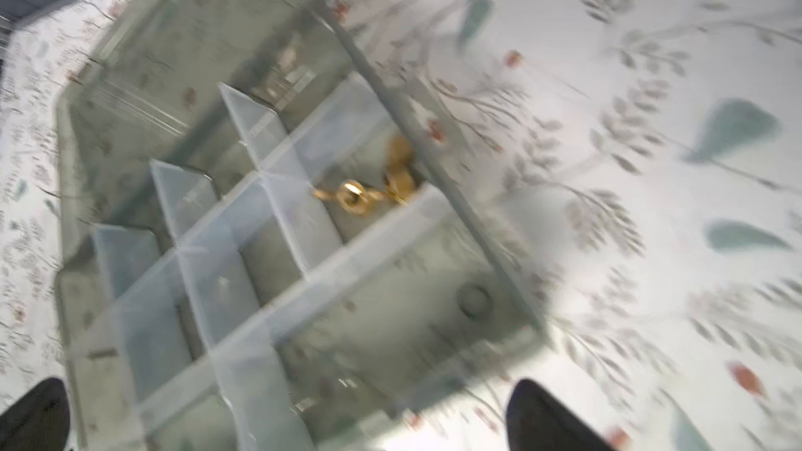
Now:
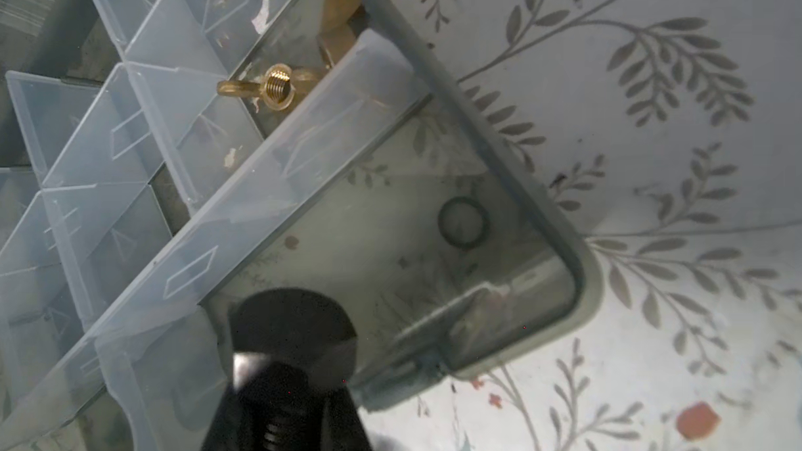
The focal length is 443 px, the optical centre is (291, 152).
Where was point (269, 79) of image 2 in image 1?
[344, 190]
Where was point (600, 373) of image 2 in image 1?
hidden
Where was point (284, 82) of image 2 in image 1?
[356, 194]
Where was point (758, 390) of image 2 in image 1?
[651, 421]
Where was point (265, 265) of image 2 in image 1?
[329, 321]
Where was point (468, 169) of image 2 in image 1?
[479, 267]
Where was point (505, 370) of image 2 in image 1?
[499, 404]
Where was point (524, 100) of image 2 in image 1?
[514, 226]
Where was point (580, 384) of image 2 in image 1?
hidden
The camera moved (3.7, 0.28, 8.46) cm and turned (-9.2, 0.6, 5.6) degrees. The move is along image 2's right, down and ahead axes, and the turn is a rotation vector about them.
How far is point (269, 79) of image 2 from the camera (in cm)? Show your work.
In image 1: (344, 190)
Lens distortion: small
Without the rotation = (344, 190) rotated by (9.2, -0.6, -5.6) degrees = (339, 114)
Disparity in x = 339 - 269 = 70 px
Pixels from centre = 339 - 291 = 48 px
Depth = (focal length * move right - pixels from centre * move ahead) / disparity = (443 * 3.7 - 48 * 8.46) / 70 = (1639.1 - 406.08) / 70 = 1233.02 / 70 = 17.6 cm
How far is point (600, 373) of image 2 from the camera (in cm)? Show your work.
In image 1: hidden, so can't triangulate
Depth: about 12.3 cm
